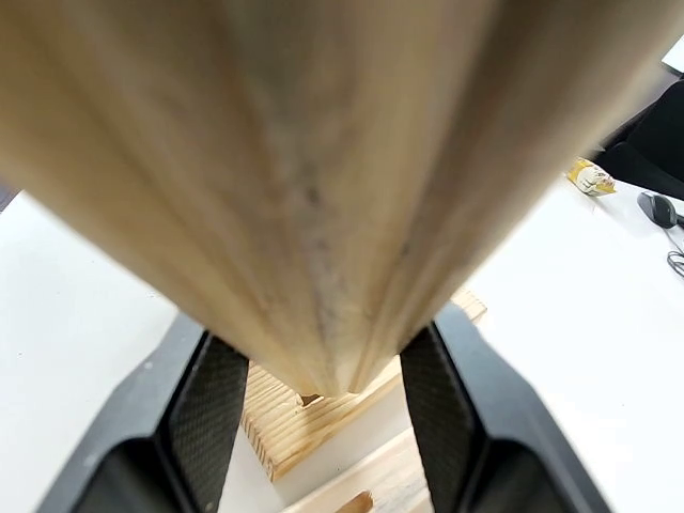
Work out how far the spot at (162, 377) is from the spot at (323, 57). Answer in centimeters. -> 6.0 centimeters
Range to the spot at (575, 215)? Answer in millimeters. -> 552 millimeters
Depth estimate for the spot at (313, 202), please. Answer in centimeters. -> 4.9 centimeters
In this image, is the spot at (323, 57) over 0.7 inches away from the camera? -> Yes
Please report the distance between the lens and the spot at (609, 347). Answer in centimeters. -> 34.8 centimeters
